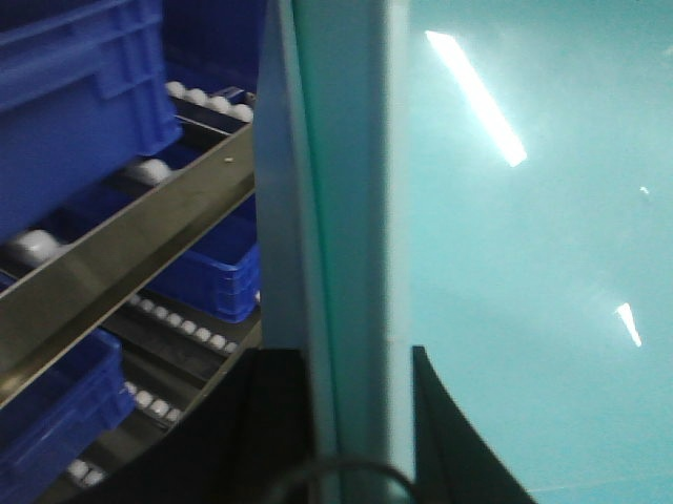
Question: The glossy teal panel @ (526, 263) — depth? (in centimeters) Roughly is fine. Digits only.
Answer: 20

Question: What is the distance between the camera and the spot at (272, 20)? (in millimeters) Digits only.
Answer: 147

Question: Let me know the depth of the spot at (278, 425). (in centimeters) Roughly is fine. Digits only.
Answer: 8

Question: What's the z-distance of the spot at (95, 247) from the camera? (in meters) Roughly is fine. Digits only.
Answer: 0.43

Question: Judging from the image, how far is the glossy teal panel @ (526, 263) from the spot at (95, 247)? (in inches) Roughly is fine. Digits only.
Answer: 14

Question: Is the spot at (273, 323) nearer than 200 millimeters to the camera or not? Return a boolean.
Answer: True

